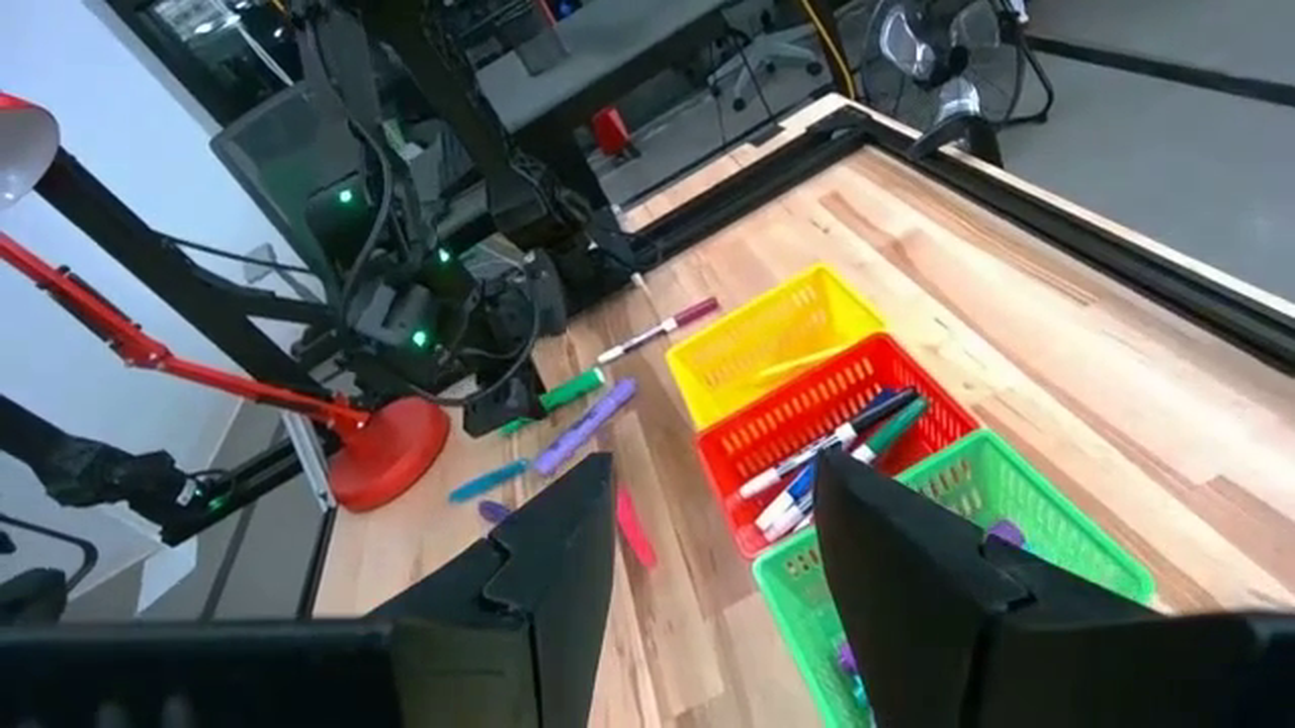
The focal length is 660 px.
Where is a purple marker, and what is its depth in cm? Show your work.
Position in the image: (573, 437)
Edges: (538, 471), (634, 381)
Size in pixels = sqrt((634 - 538)^2 + (471 - 381)^2) = 132 px
Actual size: about 12.1 cm
Depth = focal length * actual size / size in pixels = 660 * 12.1 / 132 = 60.5 cm
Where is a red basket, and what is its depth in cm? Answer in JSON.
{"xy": [798, 413], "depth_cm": 46.1}
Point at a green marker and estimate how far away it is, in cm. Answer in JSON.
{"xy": [591, 377], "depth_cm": 65.5}
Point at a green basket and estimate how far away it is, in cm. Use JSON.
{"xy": [982, 482], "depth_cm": 36.8}
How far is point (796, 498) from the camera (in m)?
0.427
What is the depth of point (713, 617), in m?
0.419
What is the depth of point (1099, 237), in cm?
48.0
